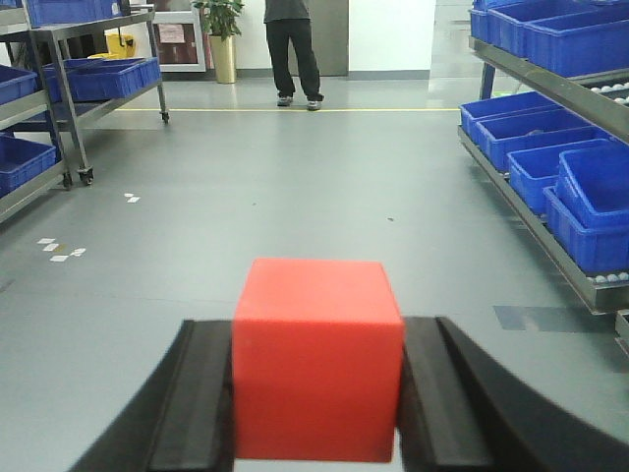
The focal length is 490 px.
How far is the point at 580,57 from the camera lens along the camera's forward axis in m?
1.673

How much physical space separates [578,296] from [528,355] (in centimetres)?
40.8

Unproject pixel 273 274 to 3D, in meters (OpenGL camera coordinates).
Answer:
(-0.010, -0.013, -0.113)

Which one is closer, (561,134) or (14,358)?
(14,358)

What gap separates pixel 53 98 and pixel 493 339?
2614 mm

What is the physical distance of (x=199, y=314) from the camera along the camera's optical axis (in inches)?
66.34

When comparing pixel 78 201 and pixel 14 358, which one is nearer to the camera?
pixel 14 358

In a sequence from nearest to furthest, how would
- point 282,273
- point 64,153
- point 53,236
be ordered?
point 282,273 < point 53,236 < point 64,153

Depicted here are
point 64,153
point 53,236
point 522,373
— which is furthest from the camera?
point 64,153

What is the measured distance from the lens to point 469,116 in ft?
8.626

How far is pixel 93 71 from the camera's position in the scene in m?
3.265

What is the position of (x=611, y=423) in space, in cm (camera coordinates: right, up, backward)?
(74.1, -51.8, -123.8)

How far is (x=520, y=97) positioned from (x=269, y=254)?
165.3 cm

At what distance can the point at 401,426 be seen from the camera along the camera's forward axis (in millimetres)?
109

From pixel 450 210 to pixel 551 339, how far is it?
0.944 meters

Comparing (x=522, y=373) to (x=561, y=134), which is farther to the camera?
(x=561, y=134)

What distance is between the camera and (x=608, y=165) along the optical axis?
5.592 ft

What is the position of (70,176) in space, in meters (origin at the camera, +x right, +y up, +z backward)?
(-1.417, 0.239, -2.808)

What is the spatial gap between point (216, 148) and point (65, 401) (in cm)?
221.9

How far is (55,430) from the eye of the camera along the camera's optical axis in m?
1.258

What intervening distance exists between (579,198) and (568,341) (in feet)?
1.484

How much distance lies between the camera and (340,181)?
275.8 cm

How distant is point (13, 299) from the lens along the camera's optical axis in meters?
1.805
